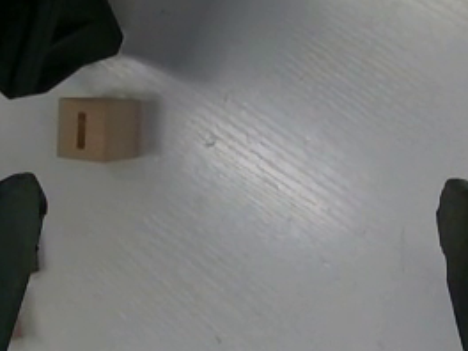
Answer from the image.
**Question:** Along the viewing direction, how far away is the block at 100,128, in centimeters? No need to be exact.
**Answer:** Around 34 centimeters.

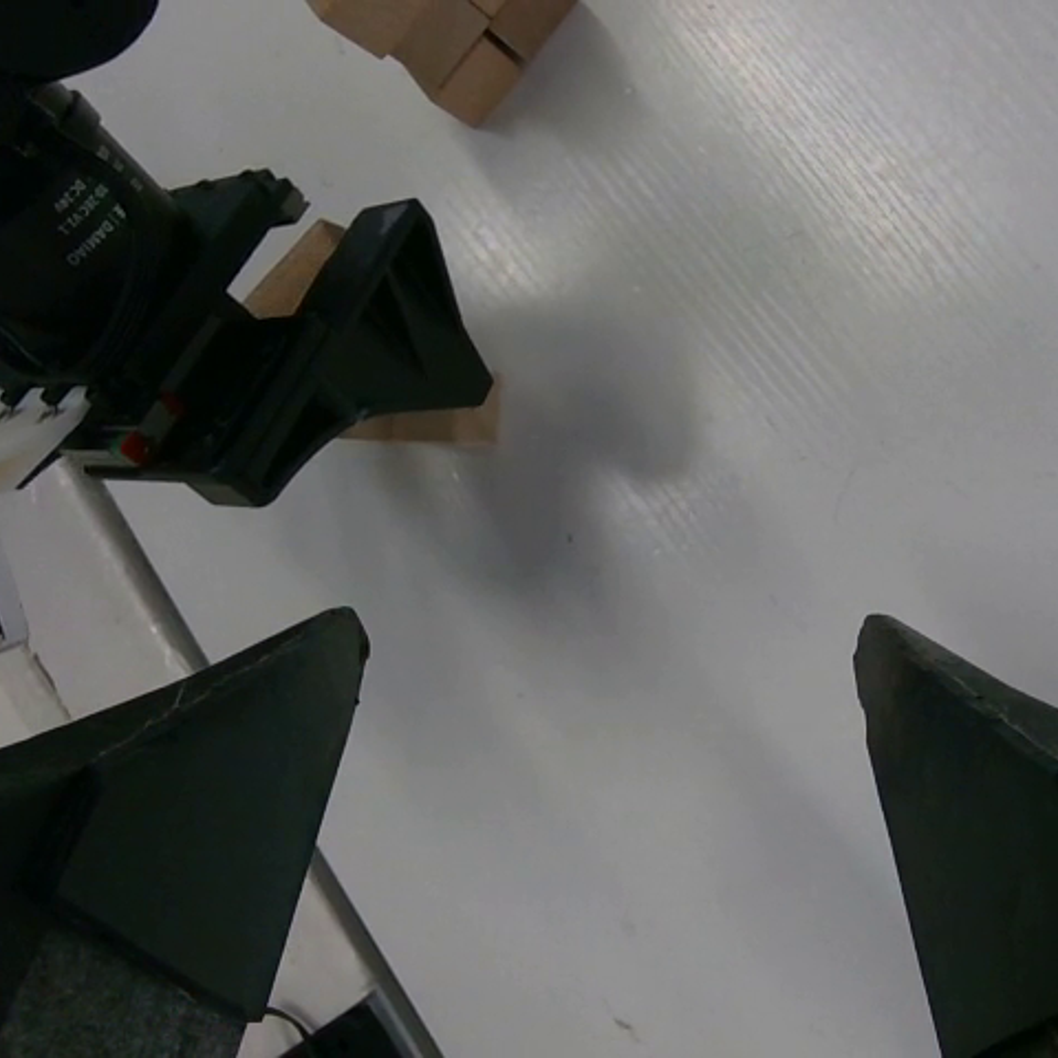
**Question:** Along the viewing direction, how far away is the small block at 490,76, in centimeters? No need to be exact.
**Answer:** Around 32 centimeters.

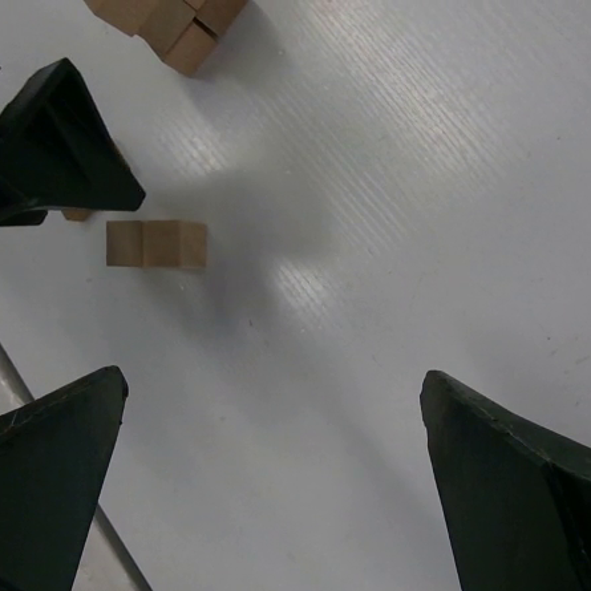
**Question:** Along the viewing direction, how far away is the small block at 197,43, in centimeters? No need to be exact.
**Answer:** Around 32 centimeters.

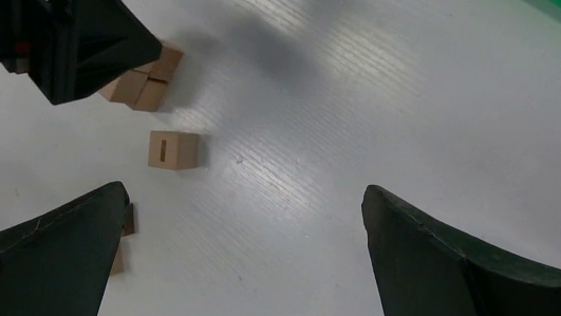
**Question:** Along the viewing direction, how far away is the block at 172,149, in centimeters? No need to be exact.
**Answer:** Around 34 centimeters.

